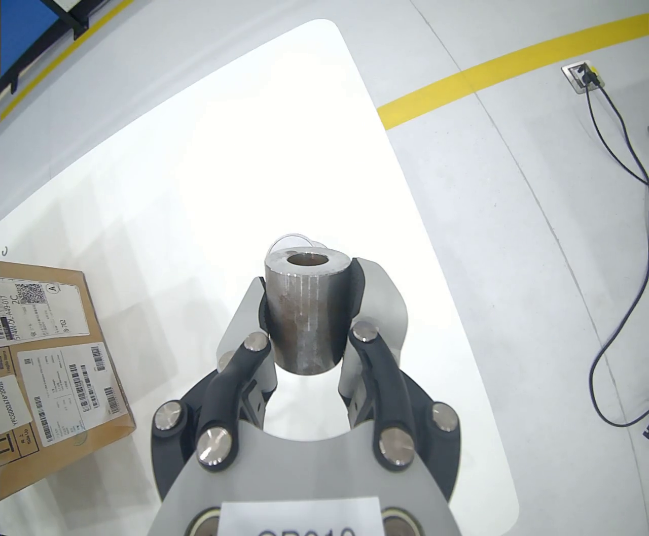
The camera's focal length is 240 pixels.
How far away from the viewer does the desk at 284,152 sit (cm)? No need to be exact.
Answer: 28 centimeters
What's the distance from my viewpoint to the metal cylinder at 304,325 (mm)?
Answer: 97 millimeters
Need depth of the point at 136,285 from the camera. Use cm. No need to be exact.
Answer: 31 centimeters
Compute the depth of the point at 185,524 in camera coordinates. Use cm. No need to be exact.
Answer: 5 centimeters
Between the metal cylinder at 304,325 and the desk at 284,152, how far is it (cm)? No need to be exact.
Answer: 24 centimeters
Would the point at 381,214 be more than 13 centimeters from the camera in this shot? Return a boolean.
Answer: true
